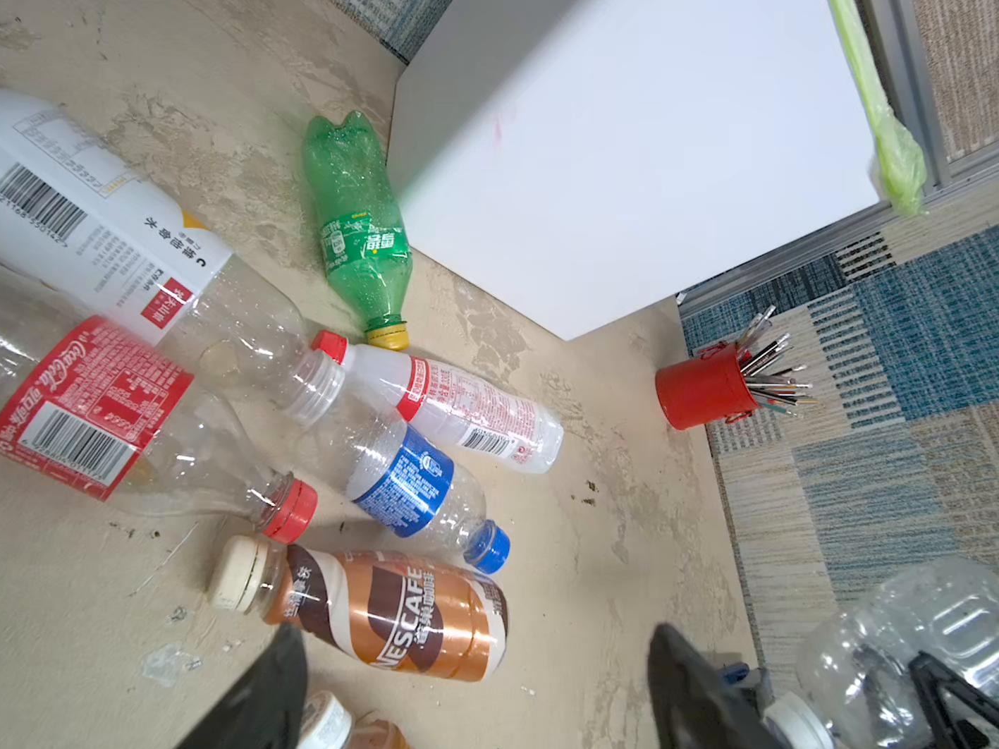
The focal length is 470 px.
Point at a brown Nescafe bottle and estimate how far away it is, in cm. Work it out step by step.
Location: (402, 611)
Edges: (214, 573), (505, 635)
Apparent size = √((505 - 214)² + (635 - 573)²) = 298 px
True size ≈ 16.0 cm
Distance from the camera = focal length · true size / apparent size = 470 · 16.0 / 298 = 25.2 cm
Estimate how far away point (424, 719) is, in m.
0.298
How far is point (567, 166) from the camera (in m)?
0.341
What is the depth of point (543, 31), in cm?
28.1
